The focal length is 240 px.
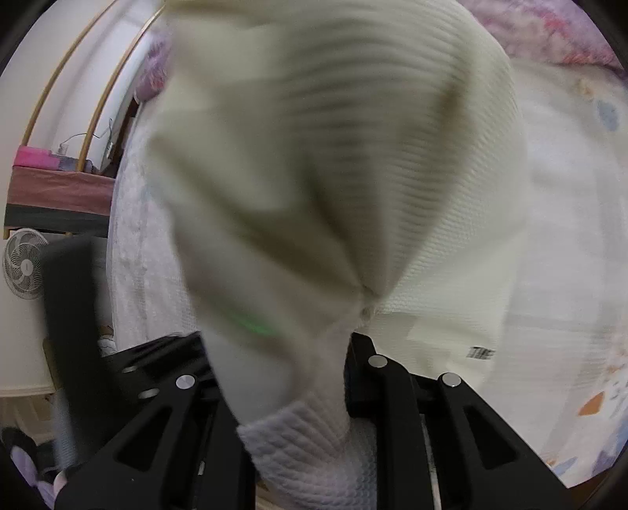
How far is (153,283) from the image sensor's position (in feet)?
1.510

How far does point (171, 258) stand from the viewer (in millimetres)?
426

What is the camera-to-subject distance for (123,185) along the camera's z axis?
594 mm

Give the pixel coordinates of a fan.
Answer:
(24,263)

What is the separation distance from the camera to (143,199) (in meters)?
0.508

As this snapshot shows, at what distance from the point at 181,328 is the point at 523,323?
52.3cm

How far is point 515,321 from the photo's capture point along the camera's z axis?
0.558ft

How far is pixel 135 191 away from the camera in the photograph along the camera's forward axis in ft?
1.765

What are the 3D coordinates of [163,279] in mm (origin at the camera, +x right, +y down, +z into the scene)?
(-317, 29, 440)

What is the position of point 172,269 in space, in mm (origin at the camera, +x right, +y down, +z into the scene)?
(-280, 8, 423)

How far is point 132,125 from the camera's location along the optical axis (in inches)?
23.94

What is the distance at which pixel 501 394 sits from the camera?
172mm

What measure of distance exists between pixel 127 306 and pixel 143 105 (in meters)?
0.683
